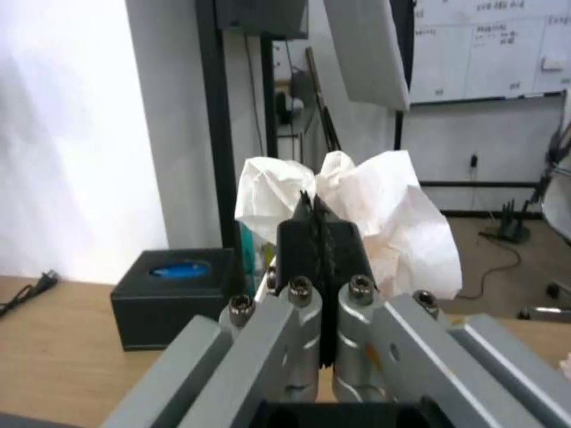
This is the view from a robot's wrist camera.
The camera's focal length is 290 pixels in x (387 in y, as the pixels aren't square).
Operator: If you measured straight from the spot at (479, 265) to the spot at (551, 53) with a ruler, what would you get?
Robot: Roughly 1230 millimetres in a straight line.
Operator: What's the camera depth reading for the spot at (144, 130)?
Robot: The spot at (144, 130) sits about 567 millimetres away.
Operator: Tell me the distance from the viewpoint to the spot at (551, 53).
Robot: It's roughly 2042 millimetres from the lens.
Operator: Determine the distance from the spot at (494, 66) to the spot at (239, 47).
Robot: Estimated: 2069 millimetres.
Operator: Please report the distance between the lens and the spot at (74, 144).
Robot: Around 609 millimetres.
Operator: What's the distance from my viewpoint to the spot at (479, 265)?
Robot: I'd say 2184 millimetres.
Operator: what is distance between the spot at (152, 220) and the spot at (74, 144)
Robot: 200 millimetres
